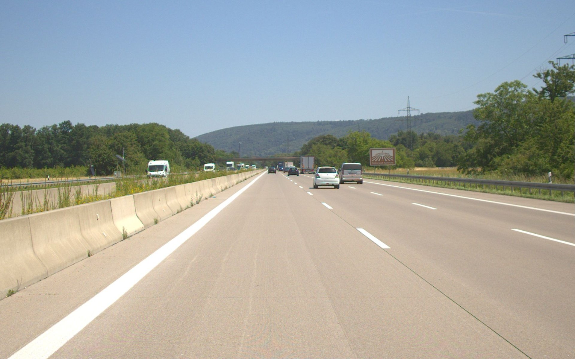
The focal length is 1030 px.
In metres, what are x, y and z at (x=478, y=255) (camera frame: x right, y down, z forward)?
(3.27, 1.35, 17.42)

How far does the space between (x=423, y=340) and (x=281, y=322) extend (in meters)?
1.59

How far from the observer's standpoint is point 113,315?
10.4 meters

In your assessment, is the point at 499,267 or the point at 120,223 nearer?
the point at 499,267

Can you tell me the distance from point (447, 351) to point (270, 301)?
11.4 ft

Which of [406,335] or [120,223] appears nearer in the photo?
[406,335]

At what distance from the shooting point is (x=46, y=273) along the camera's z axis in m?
13.4

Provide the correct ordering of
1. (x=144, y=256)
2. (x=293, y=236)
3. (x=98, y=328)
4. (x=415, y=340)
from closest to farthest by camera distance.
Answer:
(x=415, y=340)
(x=98, y=328)
(x=144, y=256)
(x=293, y=236)

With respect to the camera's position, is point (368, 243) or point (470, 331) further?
point (368, 243)

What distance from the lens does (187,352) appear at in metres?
8.40

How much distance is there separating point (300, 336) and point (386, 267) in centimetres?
647

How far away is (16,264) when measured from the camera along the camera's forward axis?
488 inches

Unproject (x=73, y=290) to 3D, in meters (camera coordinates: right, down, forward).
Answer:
(-2.55, 1.37, 12.33)

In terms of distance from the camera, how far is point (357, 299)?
461 inches

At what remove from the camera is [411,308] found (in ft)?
35.9

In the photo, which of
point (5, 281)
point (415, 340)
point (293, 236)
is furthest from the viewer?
point (293, 236)

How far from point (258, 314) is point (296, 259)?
20.3ft

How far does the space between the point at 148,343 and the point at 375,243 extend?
464 inches

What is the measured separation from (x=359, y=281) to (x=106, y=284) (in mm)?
3270

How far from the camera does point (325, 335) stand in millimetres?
9174

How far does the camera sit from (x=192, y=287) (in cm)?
1261

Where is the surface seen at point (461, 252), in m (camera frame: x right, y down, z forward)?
(3.09, 1.34, 18.06)

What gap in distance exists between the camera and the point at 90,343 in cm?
871
